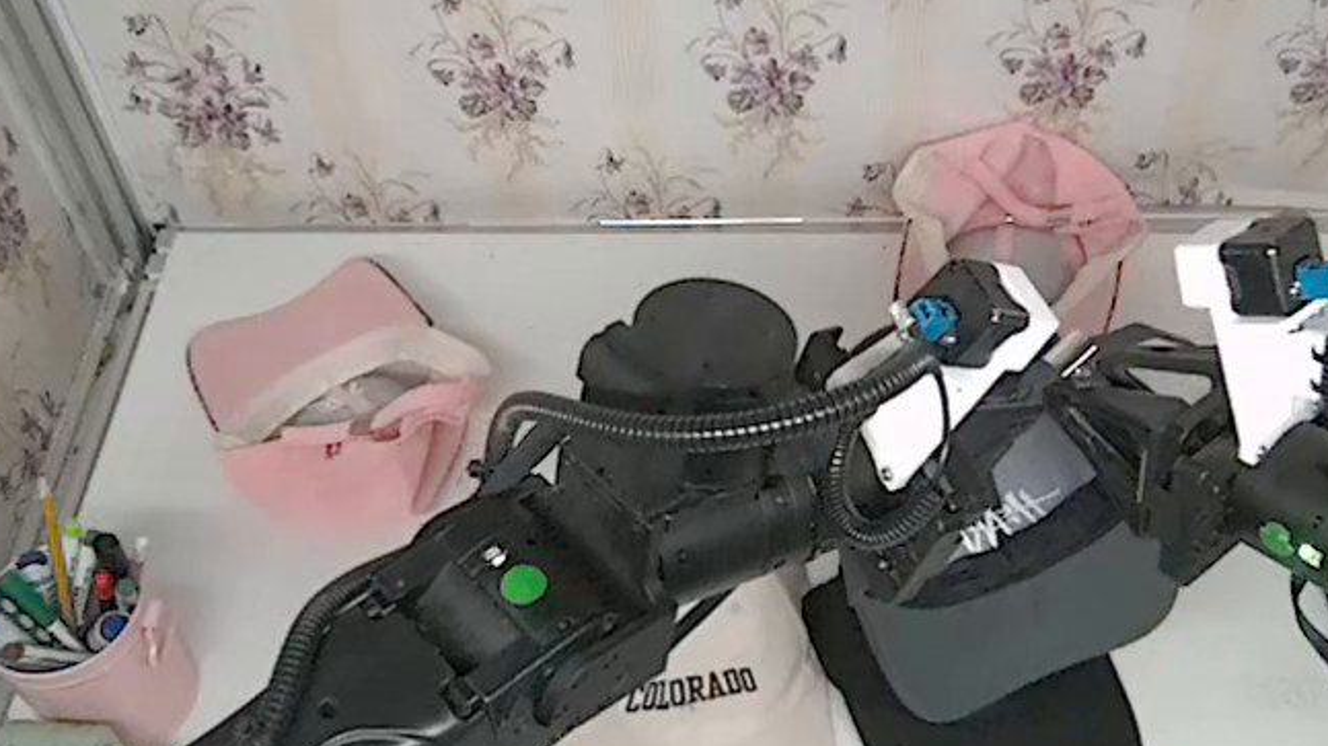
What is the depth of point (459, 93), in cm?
118.5
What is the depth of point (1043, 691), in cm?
85.4
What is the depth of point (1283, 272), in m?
0.558
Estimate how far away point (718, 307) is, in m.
0.520
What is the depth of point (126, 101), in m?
1.176
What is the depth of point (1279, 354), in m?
0.577
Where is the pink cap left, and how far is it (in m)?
(346, 401), 1.105 m
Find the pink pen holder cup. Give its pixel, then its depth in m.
(68, 621), 0.906 m
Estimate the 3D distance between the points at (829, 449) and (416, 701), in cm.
18.4
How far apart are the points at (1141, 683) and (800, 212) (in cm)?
49.9
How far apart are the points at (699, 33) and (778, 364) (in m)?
0.715
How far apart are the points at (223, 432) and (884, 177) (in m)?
0.549
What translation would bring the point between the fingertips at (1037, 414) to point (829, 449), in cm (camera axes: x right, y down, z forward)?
-9.3, 1.1, -8.3
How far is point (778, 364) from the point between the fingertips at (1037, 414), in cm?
19.6
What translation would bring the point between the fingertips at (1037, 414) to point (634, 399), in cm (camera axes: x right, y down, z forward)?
-15.7, -0.9, -17.4
